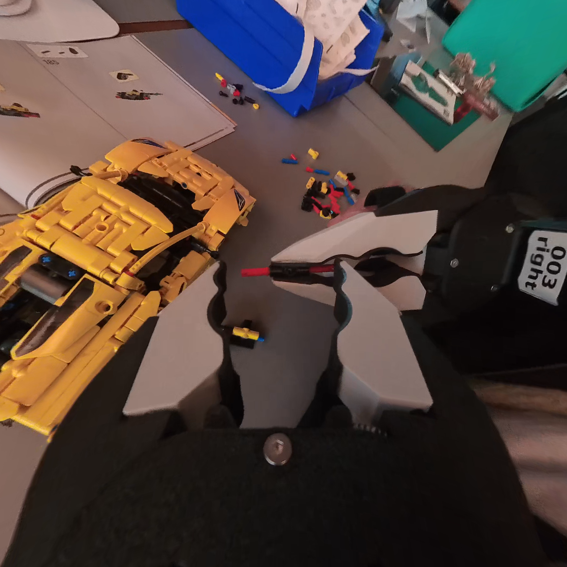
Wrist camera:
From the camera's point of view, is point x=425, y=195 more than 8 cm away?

yes

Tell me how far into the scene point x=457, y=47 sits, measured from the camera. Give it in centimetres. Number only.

87.9

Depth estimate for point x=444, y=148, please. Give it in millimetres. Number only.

554

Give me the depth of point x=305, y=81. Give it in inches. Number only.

13.3

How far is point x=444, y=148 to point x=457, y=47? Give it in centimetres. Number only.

69.8

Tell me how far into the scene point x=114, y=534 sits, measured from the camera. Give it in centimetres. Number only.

3.9

